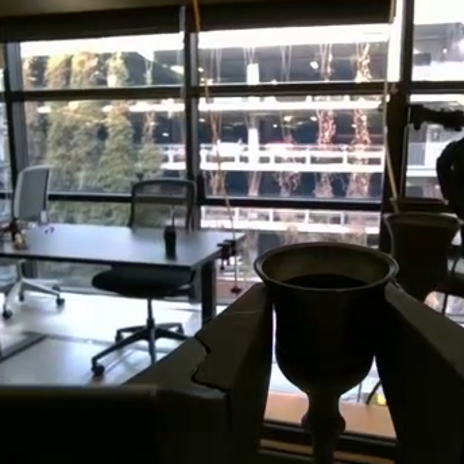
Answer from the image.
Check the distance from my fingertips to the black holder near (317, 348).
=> My estimate: 1.4 cm.
